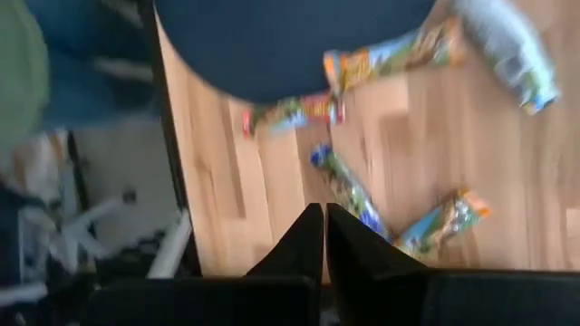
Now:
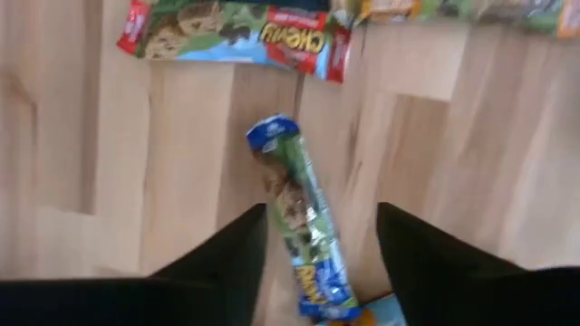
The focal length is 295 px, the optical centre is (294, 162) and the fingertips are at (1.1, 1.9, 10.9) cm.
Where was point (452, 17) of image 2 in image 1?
[388, 75]
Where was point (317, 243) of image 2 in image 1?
[357, 203]
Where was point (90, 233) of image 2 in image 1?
[246, 228]
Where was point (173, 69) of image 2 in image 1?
[267, 139]
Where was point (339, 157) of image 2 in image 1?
[359, 154]
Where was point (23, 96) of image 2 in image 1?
[204, 168]
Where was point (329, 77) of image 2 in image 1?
[338, 122]
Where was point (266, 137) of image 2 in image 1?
[318, 158]
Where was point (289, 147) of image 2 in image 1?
[329, 160]
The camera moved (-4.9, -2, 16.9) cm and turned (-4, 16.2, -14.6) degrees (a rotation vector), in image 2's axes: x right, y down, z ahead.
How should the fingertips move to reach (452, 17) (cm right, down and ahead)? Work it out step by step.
Match in image 1: (388, 75)
Lens distortion: small
Without the rotation = (388, 75) rotated by (4, -16.2, 14.6) degrees = (324, 73)
Shift in x = 324 - 452 = -128 px
Pixels from centre = 324 - 294 = 30 px
Depth = (focal length * move right - pixels from centre * move ahead) / shift = (295 * (-4.9) - 30 * 16.9) / (-128) = (-1445.5 - 507) / (-128) = -1952.5 / (-128) = 15.3 cm
Right of the camera = (x - centre x) * depth / focal length = (452 - 294) * 15.3 / 295 = 8.2 cm
Down from the camera = (y - centre y) * depth / focal length = (17 - 162) * 15.3 / 295 = -7.5 cm
From the fingertips = (right, down, depth) - fingertips = (8.2, -7.5, 15.3) - (1.1, 1.9, 10.9) = (7.1, -9.4, 4.4) cm
Between the fingers? no
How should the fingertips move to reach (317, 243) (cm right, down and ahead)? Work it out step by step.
Match in image 1: (357, 203)
Lens distortion: small
Without the rotation = (357, 203) rotated by (4, -16.2, 14.6) degrees = (264, 185)
Shift in y = 185 - 243 = -58 px
Pixels from centre = 185 - 162 = 23 px
Depth = (focal length * move down - pixels from centre * move ahead) / shift = (295 * (-2) - 23 * 16.9) / (-58) = (-590 - 388.7) / (-58) = -978.7 / (-58) = 16.9 cm
Right of the camera = (x - centre x) * depth / focal length = (317 - 294) * 16.9 / 295 = 1.3 cm
Down from the camera = (y - centre y) * depth / focal length = (243 - 162) * 16.9 / 295 = 4.6 cm
From the fingertips = (right, down, depth) - fingertips = (1.3, 4.6, 16.9) - (1.1, 1.9, 10.9) = (0.2, 2.7, 6.0) cm
Between the fingers? no
